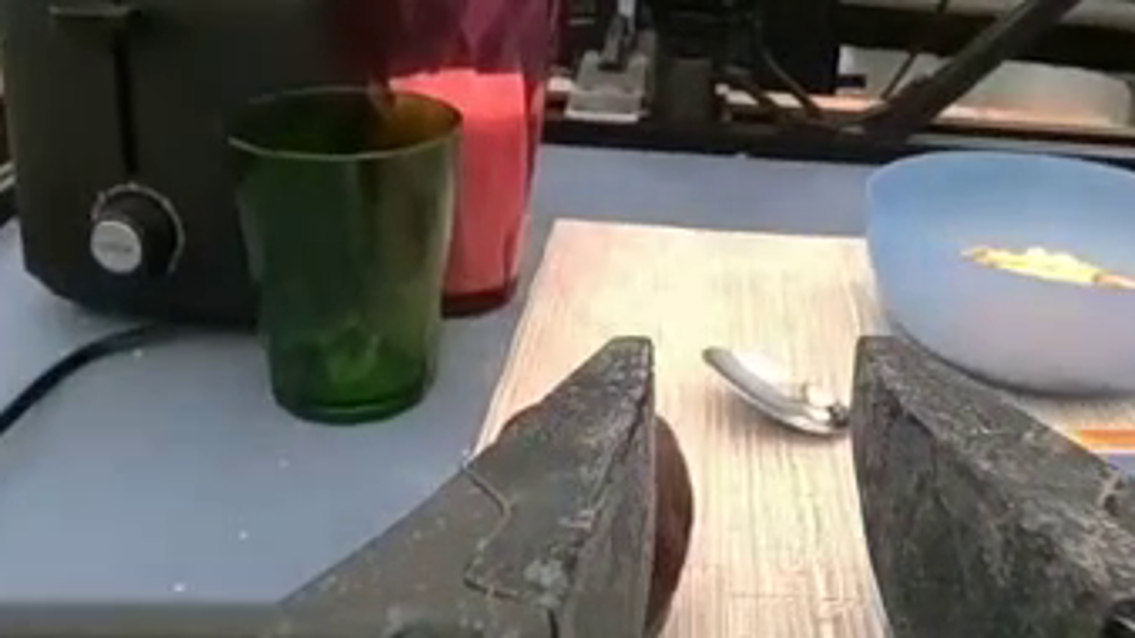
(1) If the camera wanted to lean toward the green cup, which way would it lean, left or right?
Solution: left
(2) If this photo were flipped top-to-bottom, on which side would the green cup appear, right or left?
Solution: left
